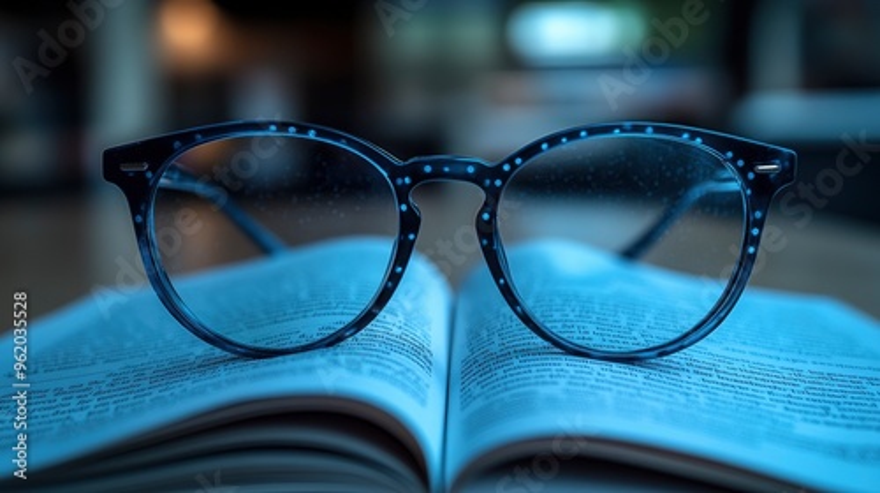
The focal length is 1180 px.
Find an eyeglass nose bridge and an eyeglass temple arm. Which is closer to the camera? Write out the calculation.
Eyeglass nose bridge: pixel (458, 175), depth ~ 22.5 cm
Eyeglass temple arm: pixel (224, 206), depth ~ 29.9 cm
Depths: 22.5 < 29.9
Closer to the camera: eyeglass nose bridge
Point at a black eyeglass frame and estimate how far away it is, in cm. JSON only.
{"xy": [421, 169], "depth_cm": 22.5}
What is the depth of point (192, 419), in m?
0.175
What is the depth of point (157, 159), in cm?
21.6
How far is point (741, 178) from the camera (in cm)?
21.5
